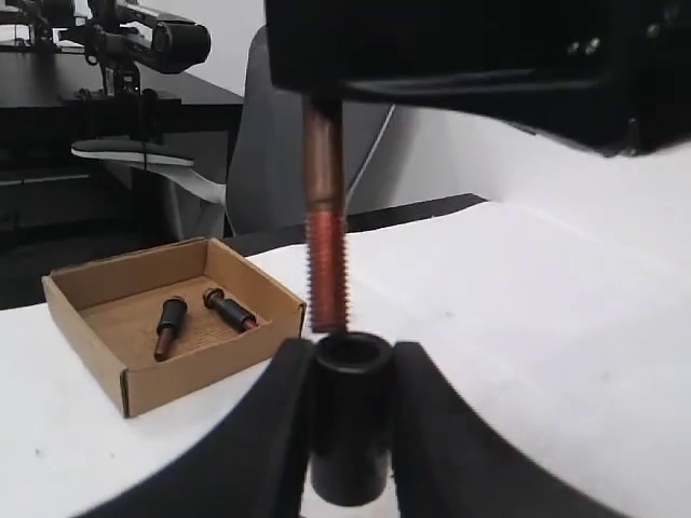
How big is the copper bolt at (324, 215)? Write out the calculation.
Real size ~ 4.9 cm
Edge pixels: (321, 99), (328, 331)
Size in the image = sqrt((328 - 321)**2 + (331 - 99)**2) = 232 px
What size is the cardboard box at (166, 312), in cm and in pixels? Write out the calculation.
Real size ~ 15.5 cm
Edge pixels: (77, 351), (262, 272)
Size in the image = sqrt((262 - 77)**2 + (351 - 272)**2) = 201 px
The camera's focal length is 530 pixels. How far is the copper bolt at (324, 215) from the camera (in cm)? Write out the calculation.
Distance from the camera = focal length * real size / size in the image = 530 * 4.9 / 232 = 11.2 cm
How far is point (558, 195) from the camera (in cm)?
78.2
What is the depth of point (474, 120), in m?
0.87
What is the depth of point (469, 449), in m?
0.07
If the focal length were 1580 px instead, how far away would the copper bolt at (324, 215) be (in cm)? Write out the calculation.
Distance from the camera = focal length * real size / size in the image = 1580 * 4.9 / 232 = 33.4 cm
